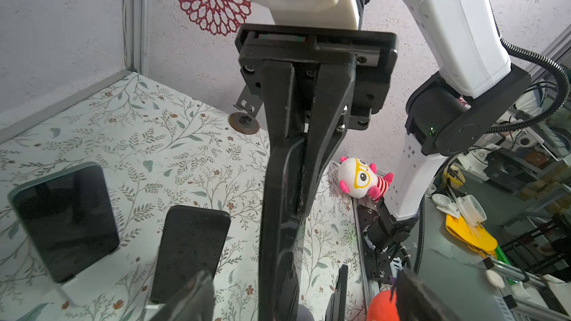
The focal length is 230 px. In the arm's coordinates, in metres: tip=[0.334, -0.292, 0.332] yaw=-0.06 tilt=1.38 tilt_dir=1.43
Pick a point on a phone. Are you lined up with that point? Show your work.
Phone: pixel (196, 227)
Spot straight below the gripper: (281, 312)
Offset right in the picture: about -0.066 m
Offset up in the picture: about 0.123 m
Picture right, in the arm's axes = (cos(yaw), sin(yaw)) = (cos(-0.06), sin(-0.06)) = (0.998, -0.060)
Picture up, in the arm's axes = (-sin(yaw), cos(yaw)) = (0.060, 0.998)
Move = offset right * picture right + offset up * picture up = -0.066 * (0.998, -0.060) + 0.123 * (0.060, 0.998) = (-0.058, 0.127) m
Target = tip + move = (0.334, -0.292) + (-0.058, 0.127) = (0.276, -0.165) m
Length of the move = sqrt((-0.058)^2 + 0.127^2) = 0.140 m
Lined up (within 0.02 m)? 0.140 >= 0.02, so no
